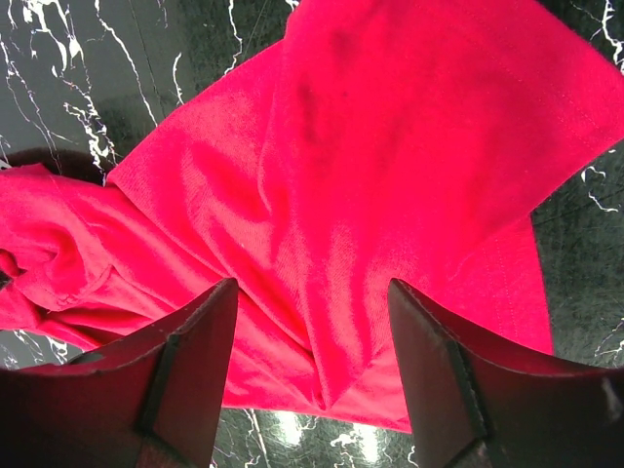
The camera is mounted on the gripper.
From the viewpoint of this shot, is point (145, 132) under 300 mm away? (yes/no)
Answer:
Yes.
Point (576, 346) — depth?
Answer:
~188 mm.
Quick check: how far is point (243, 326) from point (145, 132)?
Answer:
~129 mm.
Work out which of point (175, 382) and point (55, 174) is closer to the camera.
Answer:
Point (175, 382).
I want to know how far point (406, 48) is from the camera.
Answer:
~149 mm.
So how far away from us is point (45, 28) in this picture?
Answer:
~217 mm.
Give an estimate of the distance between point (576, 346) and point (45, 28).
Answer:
~335 mm.
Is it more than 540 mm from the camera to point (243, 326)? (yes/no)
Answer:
No.
